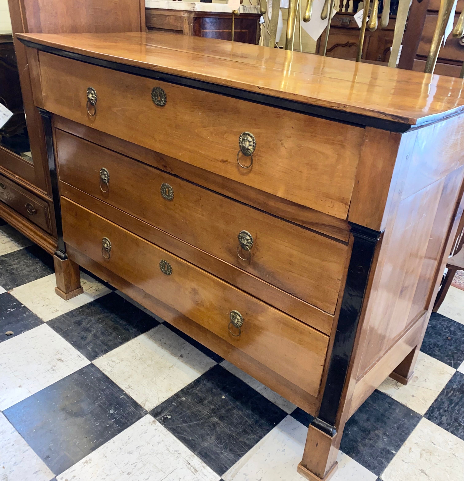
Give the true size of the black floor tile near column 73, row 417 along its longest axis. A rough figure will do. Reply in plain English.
The estimate for the length of the black floor tile near column 73, row 417 is 0.3 meters.
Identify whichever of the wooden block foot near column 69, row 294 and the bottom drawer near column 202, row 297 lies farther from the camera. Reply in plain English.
Out of the wooden block foot near column 69, row 294 and the bottom drawer near column 202, row 297, the one further from the camera is the wooden block foot.
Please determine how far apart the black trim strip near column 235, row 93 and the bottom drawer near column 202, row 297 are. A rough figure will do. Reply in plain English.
distance from the black trim strip near column 235, row 93 to the bottom drawer near column 202, row 297 is roughly 0.6 meters
